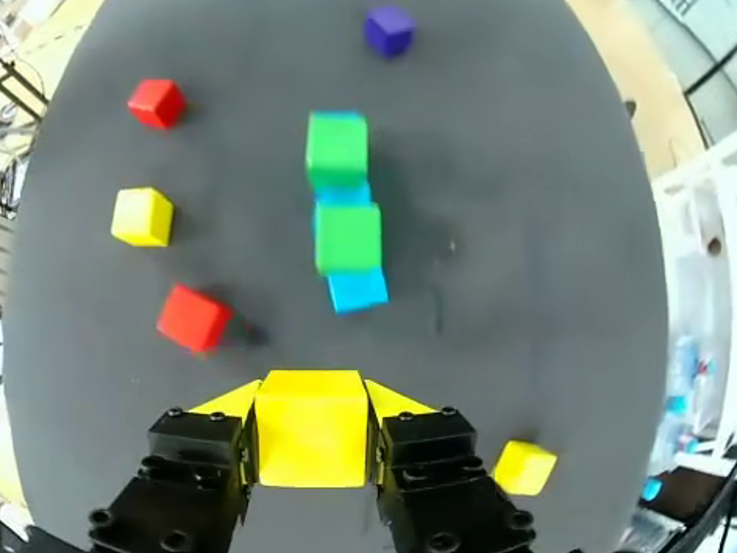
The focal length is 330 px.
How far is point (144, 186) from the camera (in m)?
0.22
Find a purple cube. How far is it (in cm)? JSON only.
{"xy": [388, 25], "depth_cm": 21.0}
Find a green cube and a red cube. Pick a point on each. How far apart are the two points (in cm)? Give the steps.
Green cube: at (347, 230), depth ≈ 15.1 cm
Red cube: at (194, 319), depth ≈ 17.3 cm
Difference in the image plane ≈ 9.5 cm
Depth difference = 17.3 − 15.1 = 2.2 cm
Straight-line distance = √(difference in the image plane² + depth difference²) = √(9.5² + 2.2²) = 9.8 cm
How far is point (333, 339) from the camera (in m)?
0.20
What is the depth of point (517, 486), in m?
0.15
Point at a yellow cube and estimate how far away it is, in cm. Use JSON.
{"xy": [142, 214], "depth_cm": 18.3}
